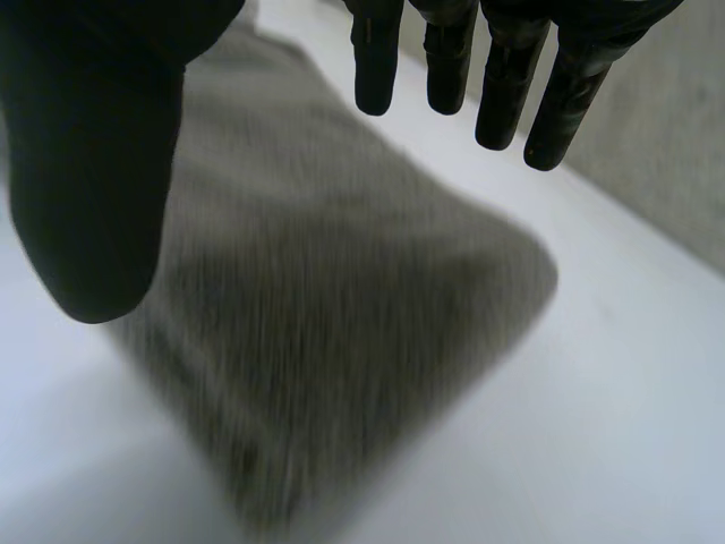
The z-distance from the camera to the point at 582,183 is 611mm.
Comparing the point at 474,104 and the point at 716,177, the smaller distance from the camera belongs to the point at 716,177.
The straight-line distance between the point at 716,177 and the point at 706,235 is 70mm.
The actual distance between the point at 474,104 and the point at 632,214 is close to 269mm.
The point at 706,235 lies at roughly 547mm from the camera.
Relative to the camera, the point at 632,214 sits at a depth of 593mm.
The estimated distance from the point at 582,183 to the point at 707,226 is 153mm.
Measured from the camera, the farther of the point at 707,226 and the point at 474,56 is the point at 474,56.
